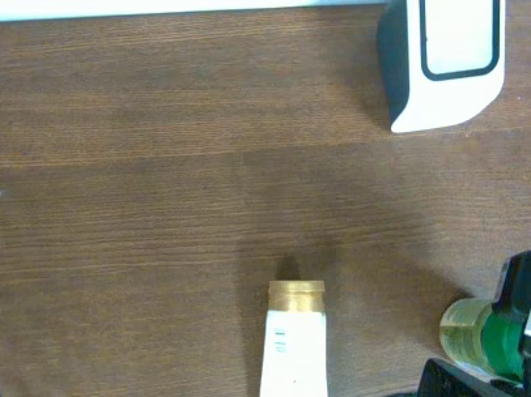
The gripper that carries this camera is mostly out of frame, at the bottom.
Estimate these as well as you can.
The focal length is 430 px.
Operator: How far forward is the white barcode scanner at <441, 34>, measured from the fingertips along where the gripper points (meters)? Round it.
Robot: Something like 0.33 meters.
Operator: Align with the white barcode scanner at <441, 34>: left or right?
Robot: Right, I think.
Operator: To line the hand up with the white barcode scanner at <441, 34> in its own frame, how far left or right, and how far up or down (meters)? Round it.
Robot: The gripper should go 0.19 meters right and 0.07 meters up.
